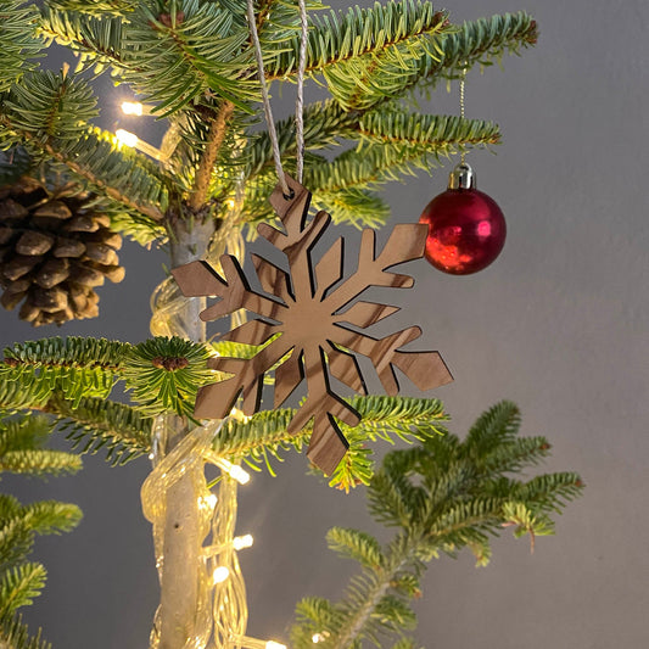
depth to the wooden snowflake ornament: 32.3 centimeters
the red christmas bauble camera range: 43.0 centimeters
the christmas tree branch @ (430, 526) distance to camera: 47.5 centimeters
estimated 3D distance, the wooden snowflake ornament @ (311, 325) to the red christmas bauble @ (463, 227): 12.9 centimeters
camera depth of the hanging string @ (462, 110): 46.3 centimeters
